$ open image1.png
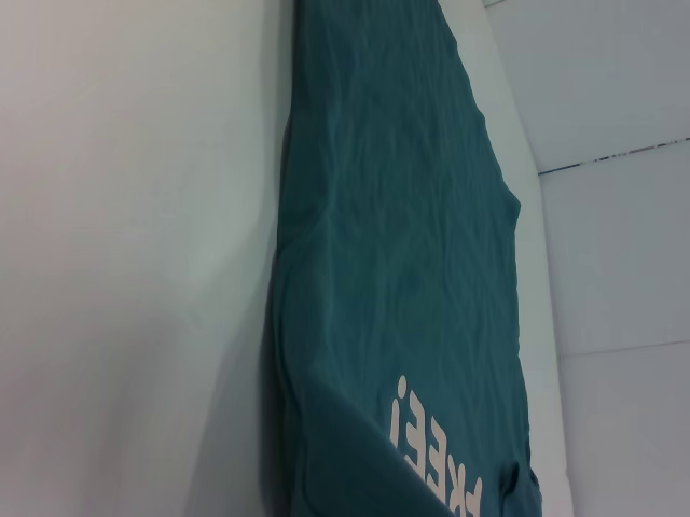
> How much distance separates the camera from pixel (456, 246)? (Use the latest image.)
56.8 centimeters.
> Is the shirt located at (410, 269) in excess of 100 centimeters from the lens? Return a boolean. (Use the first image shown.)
false
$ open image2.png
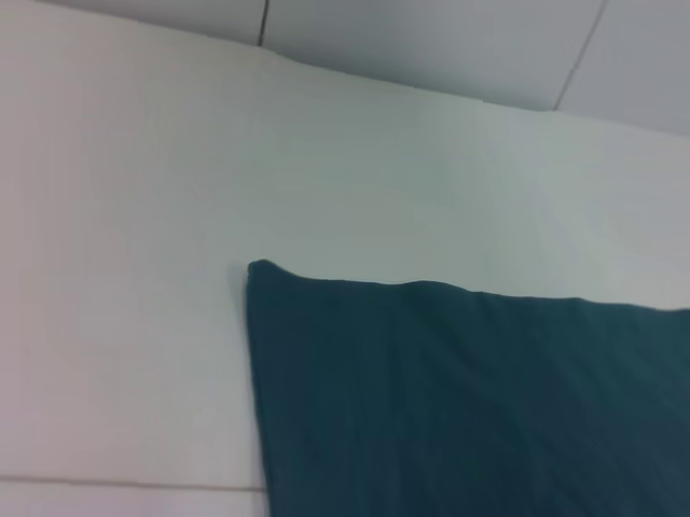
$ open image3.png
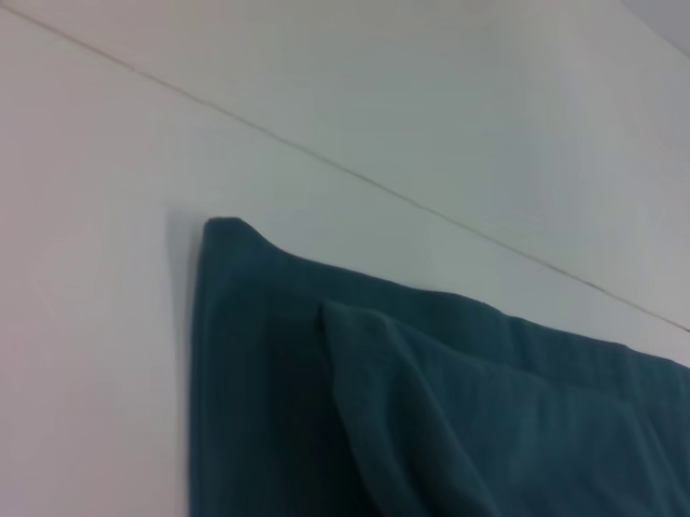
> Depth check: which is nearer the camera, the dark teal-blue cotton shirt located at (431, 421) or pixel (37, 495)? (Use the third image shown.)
Should be pixel (37, 495).
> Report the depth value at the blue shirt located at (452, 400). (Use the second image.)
The camera is 39.7 centimeters from the blue shirt located at (452, 400).
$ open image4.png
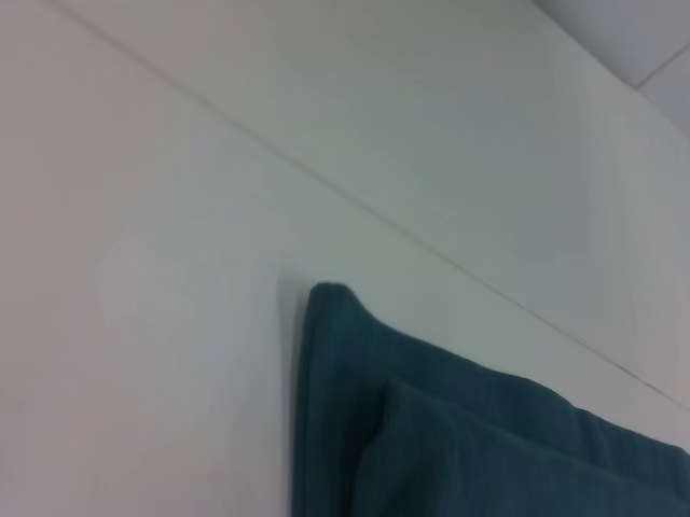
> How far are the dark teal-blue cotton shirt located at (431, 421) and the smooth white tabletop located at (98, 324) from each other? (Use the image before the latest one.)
12.2 centimeters or so.
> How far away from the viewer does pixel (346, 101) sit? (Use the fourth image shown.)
The camera is 39.6 centimeters from pixel (346, 101).
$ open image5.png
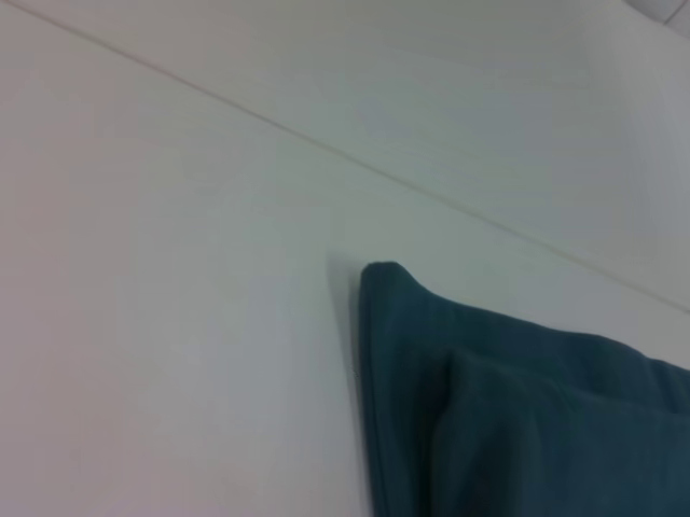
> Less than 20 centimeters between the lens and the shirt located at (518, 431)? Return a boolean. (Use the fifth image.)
false
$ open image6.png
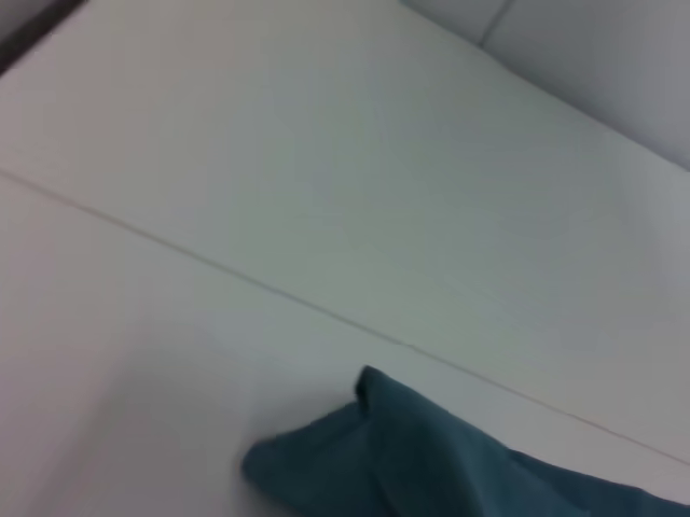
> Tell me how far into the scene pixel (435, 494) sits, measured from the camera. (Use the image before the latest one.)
Its depth is about 22.2 centimeters.
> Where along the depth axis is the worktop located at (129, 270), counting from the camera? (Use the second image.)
Its depth is about 41.6 centimeters.
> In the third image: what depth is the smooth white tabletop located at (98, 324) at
Its depth is about 21.3 centimeters.
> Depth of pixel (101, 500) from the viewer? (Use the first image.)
Approximately 17.2 centimeters.
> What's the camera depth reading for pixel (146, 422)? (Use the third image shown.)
It's about 20.4 centimeters away.
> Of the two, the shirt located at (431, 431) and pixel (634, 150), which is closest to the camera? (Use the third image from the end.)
It looks like the shirt located at (431, 431) is nearer.
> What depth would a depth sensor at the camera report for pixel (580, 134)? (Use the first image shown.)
Looks like 117.2 centimeters.
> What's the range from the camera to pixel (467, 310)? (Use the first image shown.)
56.6 centimeters, roughly.
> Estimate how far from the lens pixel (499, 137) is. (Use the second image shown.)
It's about 75.4 centimeters away.
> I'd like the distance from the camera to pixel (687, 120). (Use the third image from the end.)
It's about 93.5 centimeters away.
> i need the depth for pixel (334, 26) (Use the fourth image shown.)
Pixel (334, 26) sits about 44.3 centimeters away.
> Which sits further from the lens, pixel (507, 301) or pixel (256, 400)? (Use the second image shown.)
Pixel (507, 301) is further.
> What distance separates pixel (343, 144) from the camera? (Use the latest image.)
I'd say 52.9 centimeters.
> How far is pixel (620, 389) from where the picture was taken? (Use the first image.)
It's about 98.9 centimeters away.
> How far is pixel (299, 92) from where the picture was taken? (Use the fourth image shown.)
Maybe 36.8 centimeters.
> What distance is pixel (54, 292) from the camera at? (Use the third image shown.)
The depth is 21.1 centimeters.
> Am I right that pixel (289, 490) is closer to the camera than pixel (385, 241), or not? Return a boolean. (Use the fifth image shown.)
true
